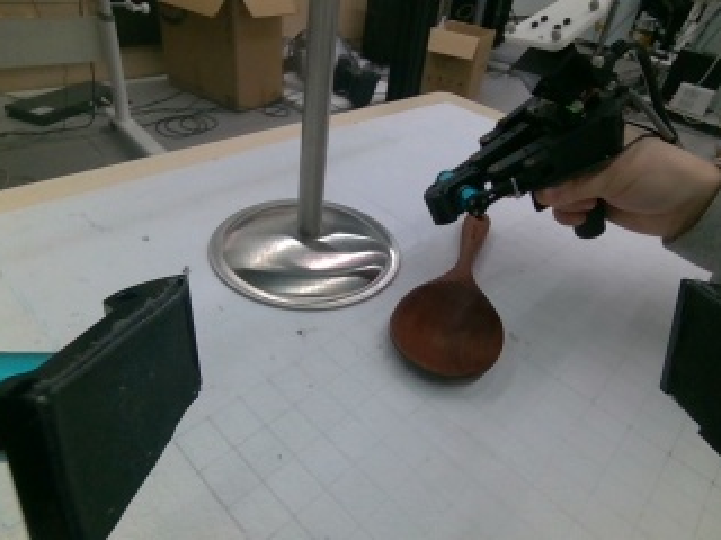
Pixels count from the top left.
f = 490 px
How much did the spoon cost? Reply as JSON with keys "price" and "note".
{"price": null, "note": "The price can't be told from the photo."}
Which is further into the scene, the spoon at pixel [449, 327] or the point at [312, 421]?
the spoon at pixel [449, 327]
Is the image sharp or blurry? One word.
Blurry
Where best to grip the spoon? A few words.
By its handle
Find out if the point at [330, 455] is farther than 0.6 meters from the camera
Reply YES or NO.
NO
